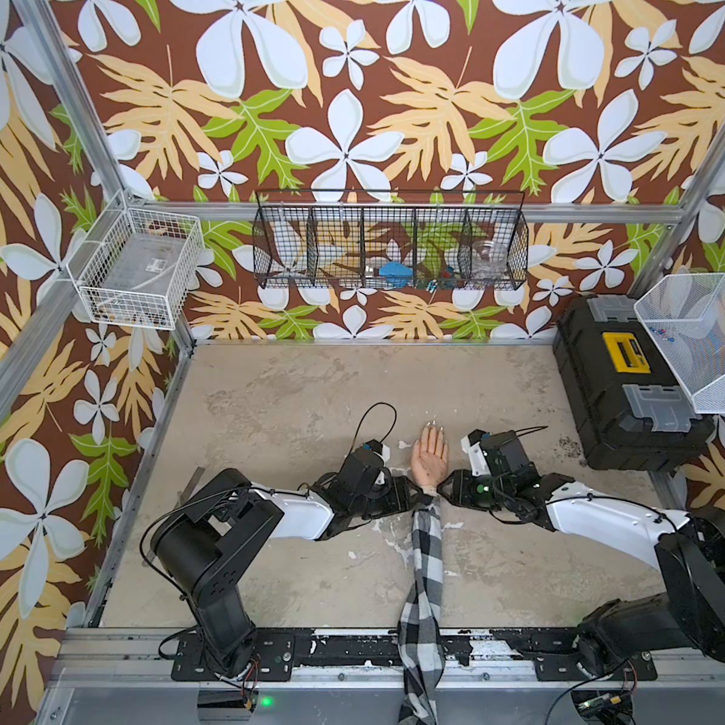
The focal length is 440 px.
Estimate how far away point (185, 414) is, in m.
1.108
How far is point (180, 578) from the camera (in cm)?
47.4
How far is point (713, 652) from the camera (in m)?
0.449
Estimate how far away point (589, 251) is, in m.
1.051
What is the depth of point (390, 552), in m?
0.875
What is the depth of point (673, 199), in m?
0.951
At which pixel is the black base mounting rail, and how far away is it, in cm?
(243, 655), 65.8 cm
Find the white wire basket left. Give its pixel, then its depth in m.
(136, 267), 0.869 m
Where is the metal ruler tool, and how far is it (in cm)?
(184, 496), 95.0 cm
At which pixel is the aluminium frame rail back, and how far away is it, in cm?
(225, 211), 93.7 cm
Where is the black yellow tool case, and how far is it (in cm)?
(630, 411), 86.9 cm
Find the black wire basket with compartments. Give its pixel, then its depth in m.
(348, 239), 1.002 m
